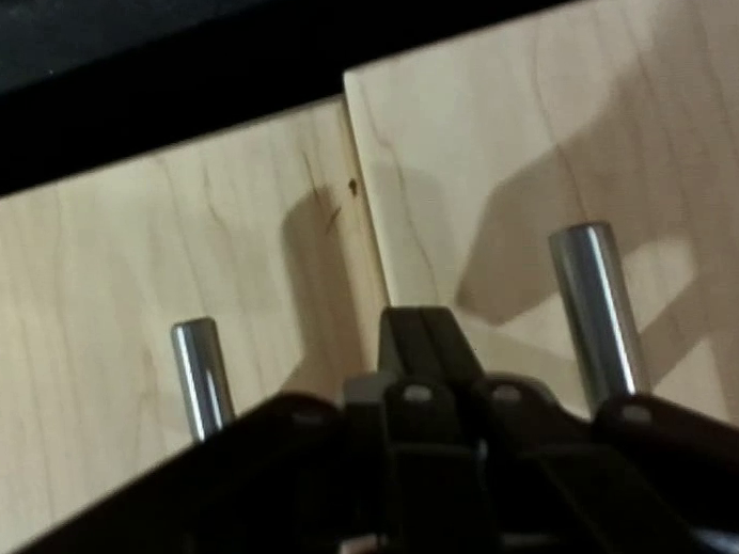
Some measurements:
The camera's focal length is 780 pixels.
distance between the surface at <523, 426> and the surface at <513, 352>:
2.6 inches
nearest to cam (the surface at <523, 426>|the surface at <513, 352>):
the surface at <523, 426>
the surface at <527, 342>-to-surface at <125, 470> depth gap:
1.4 inches
